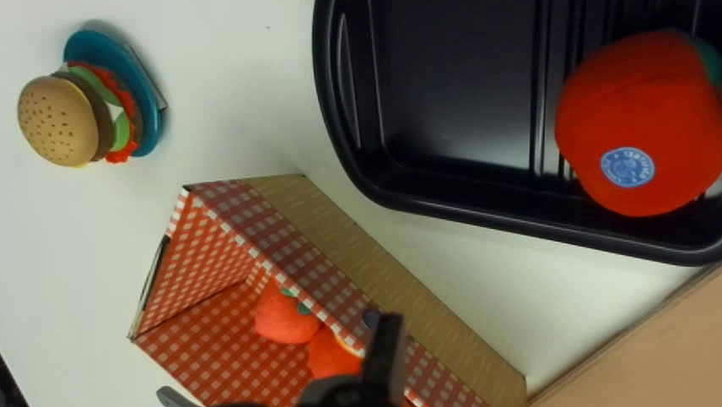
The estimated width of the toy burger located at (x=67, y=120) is 9.9cm.
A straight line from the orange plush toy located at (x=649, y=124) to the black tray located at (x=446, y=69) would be 15.1cm long.
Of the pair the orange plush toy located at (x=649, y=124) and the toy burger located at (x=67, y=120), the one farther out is the toy burger.
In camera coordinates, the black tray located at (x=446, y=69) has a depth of 35.6cm.
